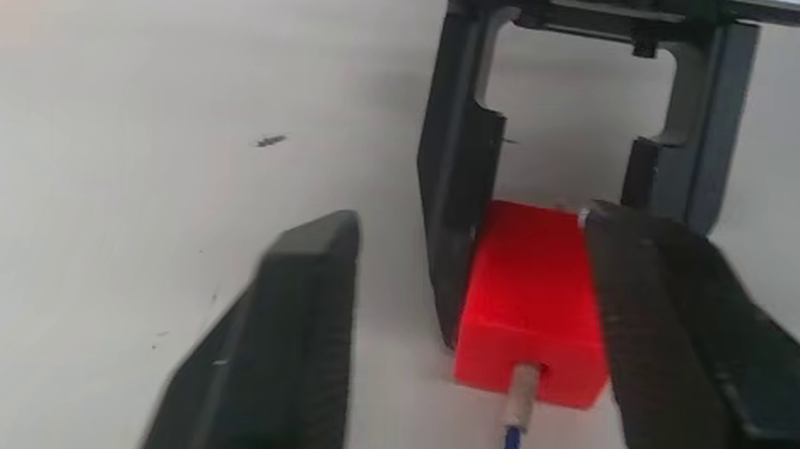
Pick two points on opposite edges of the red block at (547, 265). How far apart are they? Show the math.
Actual size ≈ 3.1 cm
Edges: (530, 364), (558, 210)
Apparent size = √((558 - 530)² + (364 - 210)²) = 157 px
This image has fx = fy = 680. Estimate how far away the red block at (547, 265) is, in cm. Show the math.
Depth = focal length · actual size / apparent size = 680 · 3.1 / 157 = 13.4 cm
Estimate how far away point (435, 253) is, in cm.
13.5
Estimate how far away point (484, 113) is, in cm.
13.2
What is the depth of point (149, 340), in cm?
14.8
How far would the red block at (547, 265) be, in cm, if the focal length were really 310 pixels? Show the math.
Depth = focal length · actual size / apparent size = 310 · 3.1 / 157 = 6.1 cm
